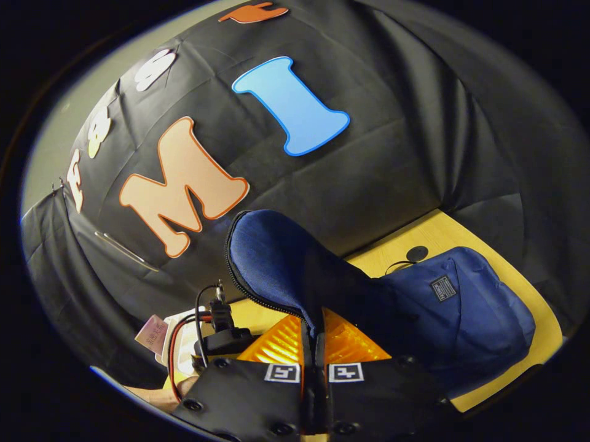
<question>distance the spot at pixel (224, 169) and the spot at pixel (168, 213)
Measure in millimetres. Just the number.</question>
<answer>220</answer>
<question>Looking at this photo, what's the depth of the spot at pixel (395, 157) (millimetres)? Just the number.</question>
<answer>371</answer>
<question>the camera and the spot at pixel (203, 124) less than 190 mm apart? True or false?</question>
<answer>false</answer>
<question>Estimate how far from the lens the spot at pixel (228, 206) is. Measure in millimetres. Just the number.</question>
<answer>447</answer>
<question>Looking from the camera, how much further away is the spot at pixel (193, 279) than the spot at pixel (224, 169) (millimetres)? Just the number.</question>
<answer>199</answer>
<question>How far is the spot at pixel (168, 213) from me, looking through this camera (millimetres)? Just the number.</question>
<answer>458</answer>
<question>How much distance separates the camera from the spot at pixel (286, 130) (millimetres)? Just the number.</question>
<answer>364</answer>
<question>Distance, the spot at pixel (203, 124) to the spot at pixel (193, 279) (millimetres)? Just the number.</question>
<answer>560</answer>
